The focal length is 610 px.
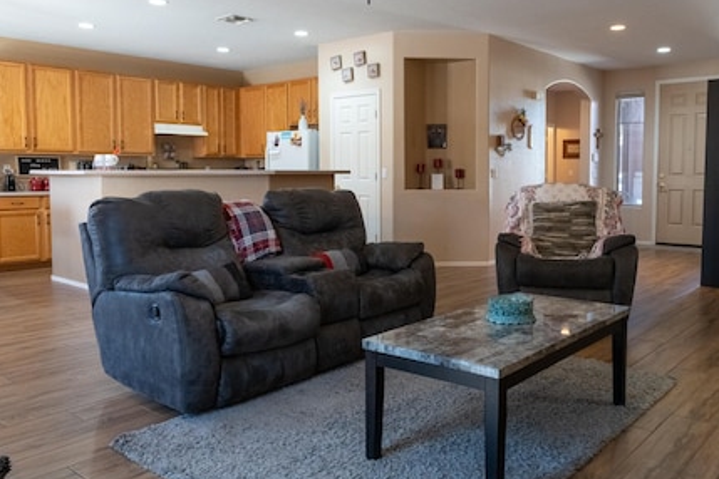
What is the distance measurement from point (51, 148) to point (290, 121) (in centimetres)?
302

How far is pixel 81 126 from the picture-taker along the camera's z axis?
7924mm

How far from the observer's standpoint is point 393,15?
6129 millimetres

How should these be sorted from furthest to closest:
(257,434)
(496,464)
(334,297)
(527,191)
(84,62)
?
(84,62) > (527,191) > (334,297) > (257,434) > (496,464)

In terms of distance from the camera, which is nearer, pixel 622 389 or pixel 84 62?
pixel 622 389

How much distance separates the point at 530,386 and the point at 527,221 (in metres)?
2.01

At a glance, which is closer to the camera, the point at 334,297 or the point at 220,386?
the point at 220,386

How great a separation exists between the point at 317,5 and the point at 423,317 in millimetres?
3374

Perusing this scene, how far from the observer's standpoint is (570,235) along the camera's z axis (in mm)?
4668

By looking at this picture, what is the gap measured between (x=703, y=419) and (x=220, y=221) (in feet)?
8.80

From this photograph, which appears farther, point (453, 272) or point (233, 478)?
point (453, 272)

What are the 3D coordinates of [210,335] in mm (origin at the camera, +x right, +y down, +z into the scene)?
(-647, 418, 2755)

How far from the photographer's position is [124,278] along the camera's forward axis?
10.1 ft

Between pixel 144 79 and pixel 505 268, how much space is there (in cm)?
626

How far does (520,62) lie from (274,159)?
344cm

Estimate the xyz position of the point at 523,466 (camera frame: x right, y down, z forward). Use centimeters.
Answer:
(61, 84, 226)

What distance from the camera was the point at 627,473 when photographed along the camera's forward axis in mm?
2217

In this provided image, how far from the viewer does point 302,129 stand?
7791 mm

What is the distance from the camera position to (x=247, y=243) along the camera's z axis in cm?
374

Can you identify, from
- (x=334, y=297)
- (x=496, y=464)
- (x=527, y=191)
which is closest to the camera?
(x=496, y=464)

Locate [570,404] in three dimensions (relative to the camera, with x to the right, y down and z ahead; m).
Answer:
(0.99, 0.77, 2.84)

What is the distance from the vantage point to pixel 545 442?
8.05ft

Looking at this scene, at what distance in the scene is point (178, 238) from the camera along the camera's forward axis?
3.40m
